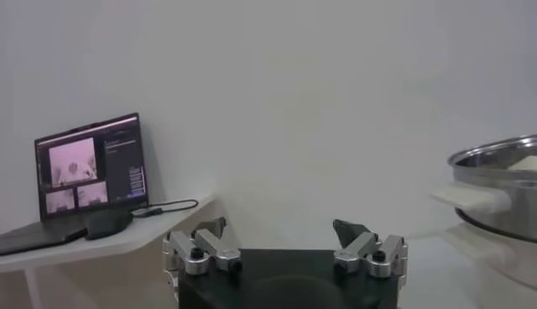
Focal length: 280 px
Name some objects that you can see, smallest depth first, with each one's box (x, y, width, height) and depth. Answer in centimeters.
- metal pot: [433, 135, 104, 108]; 30.6 cm
- black cable: [133, 199, 66, 19]; 59.6 cm
- black laptop: [0, 113, 149, 142]; 78.9 cm

